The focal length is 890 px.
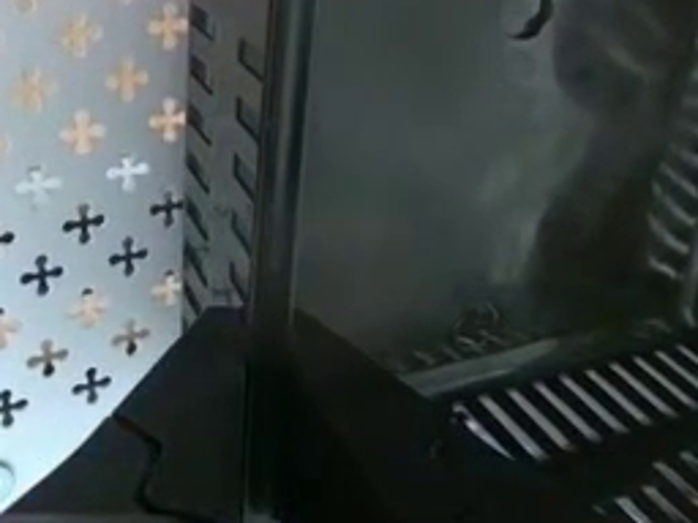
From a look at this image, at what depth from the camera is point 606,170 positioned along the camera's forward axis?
0.195 m

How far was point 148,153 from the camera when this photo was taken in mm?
143

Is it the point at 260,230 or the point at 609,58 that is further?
the point at 609,58

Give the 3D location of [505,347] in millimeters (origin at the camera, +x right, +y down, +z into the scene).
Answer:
(32, 18, 198)

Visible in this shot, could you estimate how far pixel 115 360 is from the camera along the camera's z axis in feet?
0.508

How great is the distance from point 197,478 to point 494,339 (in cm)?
13.7

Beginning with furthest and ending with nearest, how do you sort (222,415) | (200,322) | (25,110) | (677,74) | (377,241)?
(677,74)
(377,241)
(25,110)
(200,322)
(222,415)

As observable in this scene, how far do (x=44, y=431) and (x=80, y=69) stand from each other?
65 millimetres

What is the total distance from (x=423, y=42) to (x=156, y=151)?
5.3 centimetres

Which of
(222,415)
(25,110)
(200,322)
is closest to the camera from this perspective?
(222,415)

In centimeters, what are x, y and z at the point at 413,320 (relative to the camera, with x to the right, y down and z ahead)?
(1.2, 1.1, 18.2)

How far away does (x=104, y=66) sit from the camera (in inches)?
5.19

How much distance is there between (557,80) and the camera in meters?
0.181

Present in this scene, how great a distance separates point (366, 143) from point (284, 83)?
0.252 feet

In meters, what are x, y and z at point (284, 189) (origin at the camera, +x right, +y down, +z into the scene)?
(-0.007, -0.007, 0.089)

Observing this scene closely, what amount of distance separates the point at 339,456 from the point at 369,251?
96 mm

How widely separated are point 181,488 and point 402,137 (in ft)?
0.368

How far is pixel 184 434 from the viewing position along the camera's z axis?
7.1 cm

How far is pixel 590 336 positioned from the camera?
0.208 metres

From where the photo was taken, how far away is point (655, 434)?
0.184 m

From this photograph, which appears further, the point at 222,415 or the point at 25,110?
the point at 25,110

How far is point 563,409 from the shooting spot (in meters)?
0.187

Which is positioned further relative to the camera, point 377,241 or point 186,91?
point 377,241
